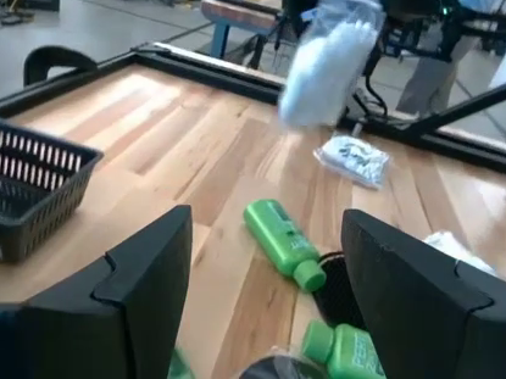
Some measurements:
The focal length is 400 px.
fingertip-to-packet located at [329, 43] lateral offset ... right by 5.0 cm
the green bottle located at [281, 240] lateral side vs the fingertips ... right
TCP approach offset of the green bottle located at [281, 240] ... 19.7 cm
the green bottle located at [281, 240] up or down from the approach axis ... down
